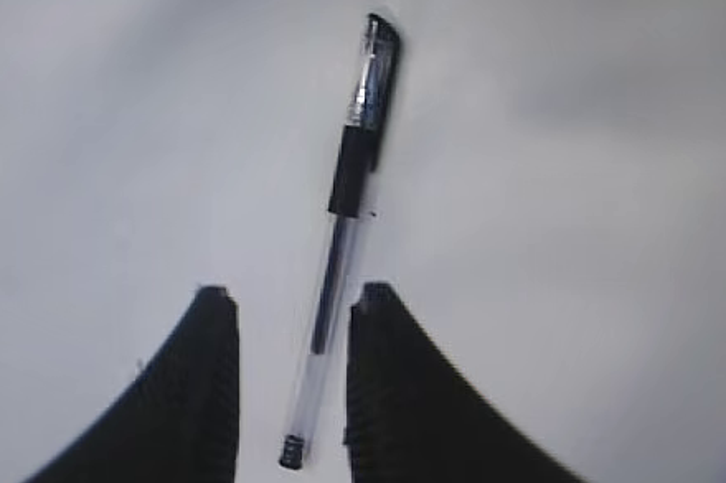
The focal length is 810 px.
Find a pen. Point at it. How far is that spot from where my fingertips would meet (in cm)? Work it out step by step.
Where the fingertips would meet: at (289, 308), depth ≈ 12.1 cm
Pen: at (368, 111), depth ≈ 27.3 cm
Forward = object depth - fingertip depth = 27.3 - 12.1 = 15.2 cm
Right of the fingertips ≈ 2.5 cm
Down from the fingertips ≈ -3.5 cm
Distance = √(forward² + right² + down²) = √(15.2² + 2.5² + (-3.5)²) = 15.8 cm
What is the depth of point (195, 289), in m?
0.289
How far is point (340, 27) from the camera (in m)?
0.285
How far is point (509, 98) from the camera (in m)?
0.267
